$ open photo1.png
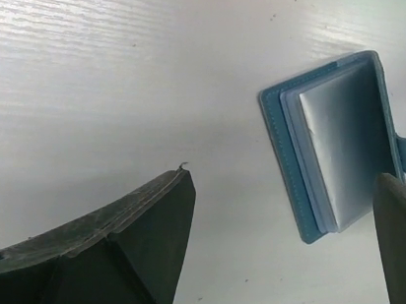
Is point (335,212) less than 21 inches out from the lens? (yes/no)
yes
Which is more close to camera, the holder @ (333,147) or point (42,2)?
Going with point (42,2).
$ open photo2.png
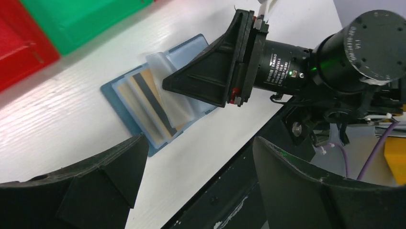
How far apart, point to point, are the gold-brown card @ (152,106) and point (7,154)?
5.8 inches
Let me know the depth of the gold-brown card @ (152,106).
The depth is 10.4 inches.
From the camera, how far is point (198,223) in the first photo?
It's about 9.6 inches away.
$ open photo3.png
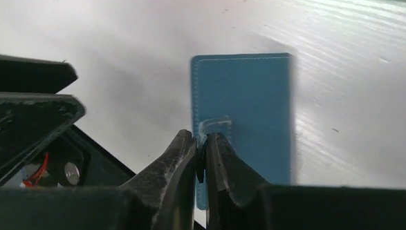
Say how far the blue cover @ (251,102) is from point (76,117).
My estimate is 4.4 inches.
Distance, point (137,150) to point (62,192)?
roughly 11.7 inches
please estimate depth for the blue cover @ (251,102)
I'd say 7.9 inches.
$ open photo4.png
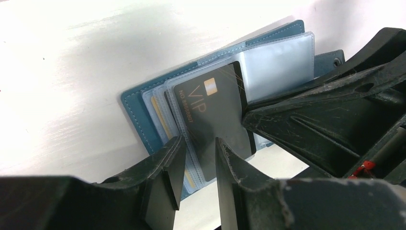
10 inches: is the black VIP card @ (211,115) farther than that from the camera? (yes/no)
no
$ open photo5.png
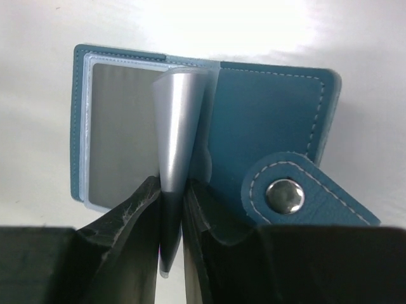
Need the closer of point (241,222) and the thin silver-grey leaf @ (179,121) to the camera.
Point (241,222) is nearer the lens.
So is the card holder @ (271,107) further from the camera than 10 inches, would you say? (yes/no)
no
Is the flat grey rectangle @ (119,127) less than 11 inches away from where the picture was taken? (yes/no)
yes
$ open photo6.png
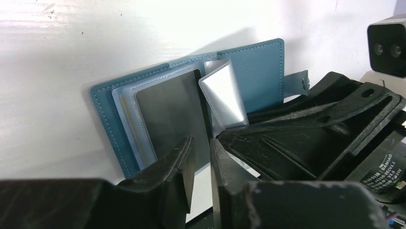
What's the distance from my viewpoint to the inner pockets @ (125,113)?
The inner pockets @ (125,113) sits about 5.6 inches away.
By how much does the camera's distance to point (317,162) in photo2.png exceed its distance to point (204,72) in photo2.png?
9.2 inches behind.
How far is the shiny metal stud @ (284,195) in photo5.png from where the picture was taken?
That's 3.4 inches.
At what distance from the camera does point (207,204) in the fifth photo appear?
Roughly 4.0 inches.
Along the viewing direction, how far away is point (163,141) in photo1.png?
9.1 inches or so.
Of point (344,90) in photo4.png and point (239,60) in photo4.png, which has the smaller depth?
Point (344,90) in photo4.png is closest.
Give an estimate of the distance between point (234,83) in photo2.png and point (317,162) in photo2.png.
Roughly 13.8 inches in a straight line.
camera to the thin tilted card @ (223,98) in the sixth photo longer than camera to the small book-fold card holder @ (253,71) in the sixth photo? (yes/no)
no
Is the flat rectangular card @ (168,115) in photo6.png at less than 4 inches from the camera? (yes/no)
no
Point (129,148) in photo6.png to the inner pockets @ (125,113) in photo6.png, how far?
Around 1.1 inches.
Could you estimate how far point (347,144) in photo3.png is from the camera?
I'd estimate 8.2 inches.
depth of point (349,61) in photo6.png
15.0 inches, roughly.
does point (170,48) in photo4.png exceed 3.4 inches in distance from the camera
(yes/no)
yes
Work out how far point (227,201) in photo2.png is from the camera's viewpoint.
Estimated at 12.6 inches.
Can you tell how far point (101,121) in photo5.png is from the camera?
6.4 inches.
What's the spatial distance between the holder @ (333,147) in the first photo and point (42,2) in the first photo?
Estimated: 6.6 inches.
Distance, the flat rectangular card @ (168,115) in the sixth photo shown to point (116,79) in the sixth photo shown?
Approximately 1.8 inches.
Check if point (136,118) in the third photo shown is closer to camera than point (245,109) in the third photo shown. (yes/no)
no
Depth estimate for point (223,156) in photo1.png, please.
About 9.6 inches from the camera.
